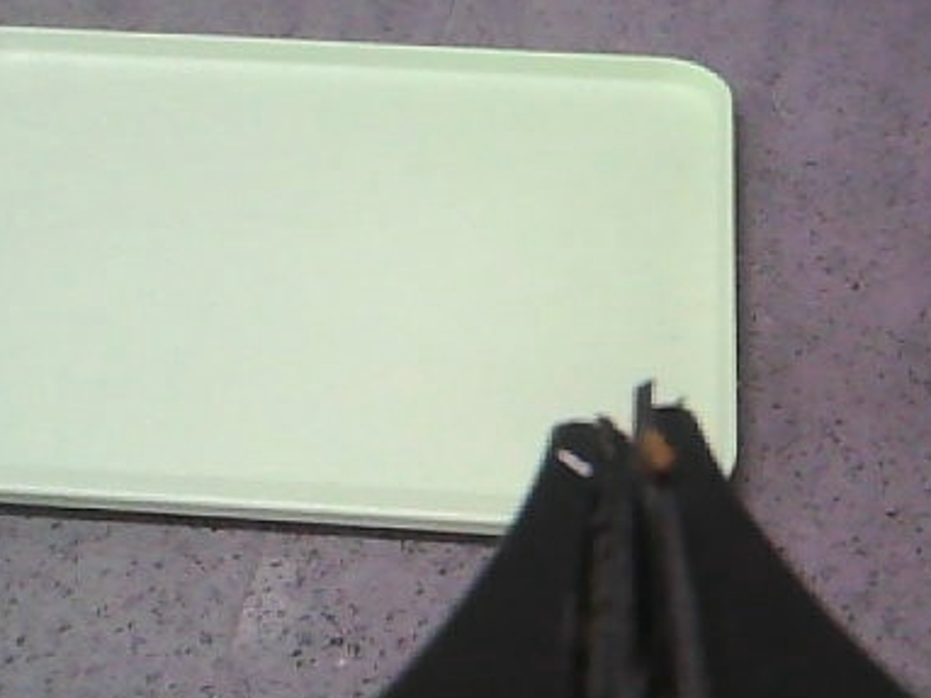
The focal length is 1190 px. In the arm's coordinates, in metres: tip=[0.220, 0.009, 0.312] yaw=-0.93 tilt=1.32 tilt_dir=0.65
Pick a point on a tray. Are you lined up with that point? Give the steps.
Tray: at (156, 271)
Spot straight below the gripper: below the picture
Error right in the picture ≈ -0.177 m
Error up in the picture ≈ 0.267 m
Picture right, in the arm's axes = (cos(yaw), sin(yaw)) = (cos(-0.93), sin(-0.93)) = (0.598, -0.802)
Picture up, in the arm's axes = (-sin(yaw), cos(yaw)) = (0.802, 0.598)
Move = error right · picture right + error up · picture up = -0.177 · (0.598, -0.802) + 0.267 · (0.802, 0.598) = (0.108, 0.302) m
Target = tip + move = (0.220, 0.009) + (0.108, 0.302) = (0.328, 0.311) m
Length of the move = √(0.108² + 0.302²) = 0.321 m
Lined up (within 0.02 m)? 0.321 ≥ 0.02, so no
